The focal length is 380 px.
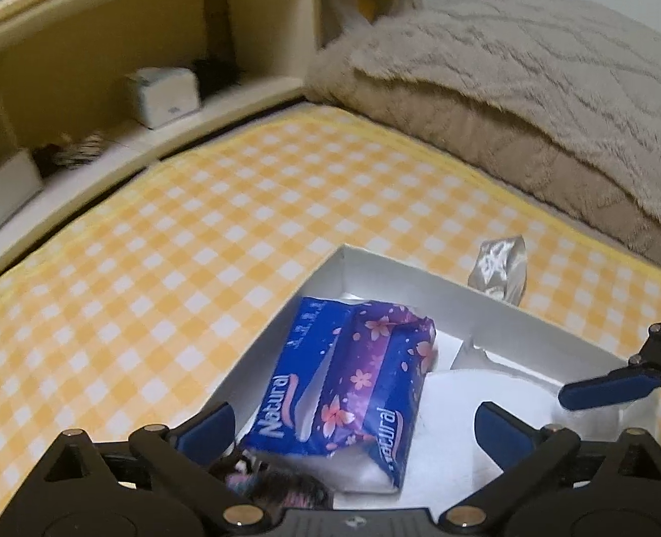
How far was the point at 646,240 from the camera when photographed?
0.349m

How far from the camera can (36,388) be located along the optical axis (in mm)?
246

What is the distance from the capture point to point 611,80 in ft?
1.090

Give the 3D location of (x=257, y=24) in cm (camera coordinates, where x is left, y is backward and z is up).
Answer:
(15.3, -63.9, 50.0)

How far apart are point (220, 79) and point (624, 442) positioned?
30.76 inches

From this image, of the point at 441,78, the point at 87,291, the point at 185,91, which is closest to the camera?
the point at 87,291

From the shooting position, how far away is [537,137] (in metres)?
0.405

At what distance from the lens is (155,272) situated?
33.8 cm

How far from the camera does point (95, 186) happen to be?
0.429 meters

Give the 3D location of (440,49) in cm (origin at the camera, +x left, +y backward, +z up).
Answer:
(-13.8, -42.5, 29.6)

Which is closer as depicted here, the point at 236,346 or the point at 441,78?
the point at 236,346

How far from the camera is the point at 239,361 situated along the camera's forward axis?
21.6cm

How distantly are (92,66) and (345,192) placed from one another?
21.47 inches

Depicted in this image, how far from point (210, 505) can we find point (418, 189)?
413mm

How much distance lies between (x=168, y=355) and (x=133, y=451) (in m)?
0.214

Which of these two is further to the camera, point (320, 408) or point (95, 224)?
point (95, 224)

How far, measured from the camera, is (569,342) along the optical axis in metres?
0.224

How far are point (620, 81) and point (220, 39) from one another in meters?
0.743

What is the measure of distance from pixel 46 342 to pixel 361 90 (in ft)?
1.709

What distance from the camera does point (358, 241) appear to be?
363 mm

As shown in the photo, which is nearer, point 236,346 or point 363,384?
point 363,384

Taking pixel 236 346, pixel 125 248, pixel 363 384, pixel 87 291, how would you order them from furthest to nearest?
pixel 125 248 → pixel 87 291 → pixel 236 346 → pixel 363 384

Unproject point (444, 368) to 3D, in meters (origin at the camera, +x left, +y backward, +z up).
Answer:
(-0.084, -0.262, -0.073)
